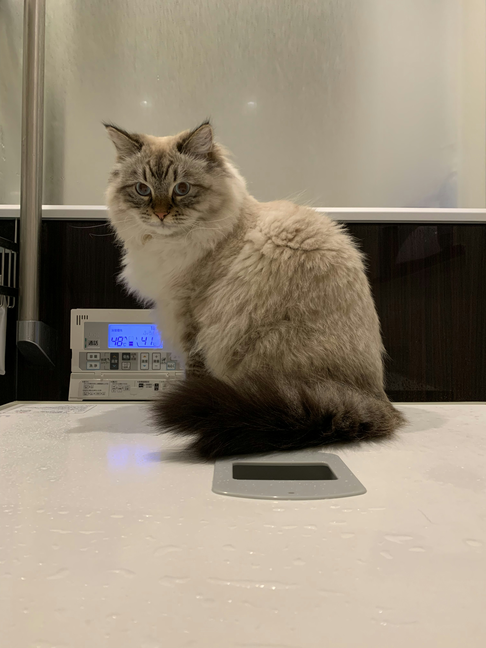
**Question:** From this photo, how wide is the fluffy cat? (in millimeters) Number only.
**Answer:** 279

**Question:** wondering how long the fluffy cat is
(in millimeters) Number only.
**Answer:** 423

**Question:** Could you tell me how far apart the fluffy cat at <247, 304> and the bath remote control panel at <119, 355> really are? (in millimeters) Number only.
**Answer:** 252

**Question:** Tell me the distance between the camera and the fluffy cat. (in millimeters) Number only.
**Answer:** 653

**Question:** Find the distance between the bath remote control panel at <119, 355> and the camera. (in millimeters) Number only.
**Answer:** 824

